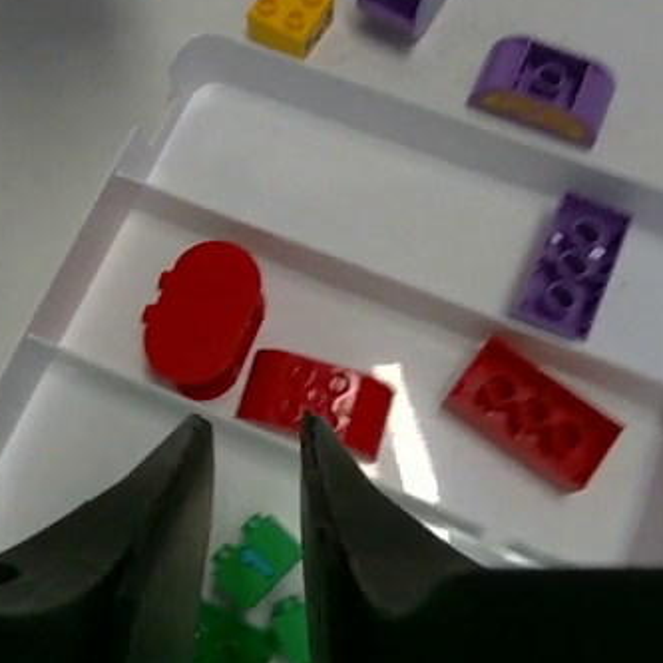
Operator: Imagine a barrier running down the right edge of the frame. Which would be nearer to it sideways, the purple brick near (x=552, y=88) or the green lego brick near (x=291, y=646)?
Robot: the purple brick
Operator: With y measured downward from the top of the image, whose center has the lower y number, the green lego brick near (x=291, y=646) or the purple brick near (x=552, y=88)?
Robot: the purple brick
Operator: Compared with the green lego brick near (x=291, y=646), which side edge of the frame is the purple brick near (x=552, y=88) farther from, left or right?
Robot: left
